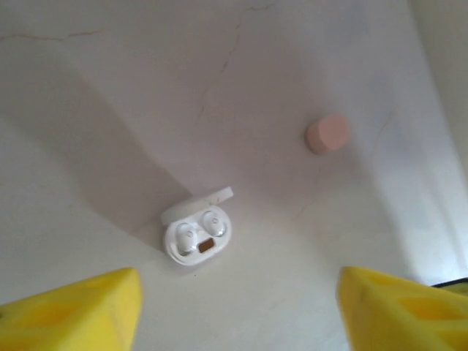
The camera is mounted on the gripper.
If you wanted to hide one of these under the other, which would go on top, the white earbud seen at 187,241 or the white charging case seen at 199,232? the white charging case
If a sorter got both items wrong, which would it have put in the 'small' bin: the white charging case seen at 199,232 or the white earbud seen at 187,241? the white charging case
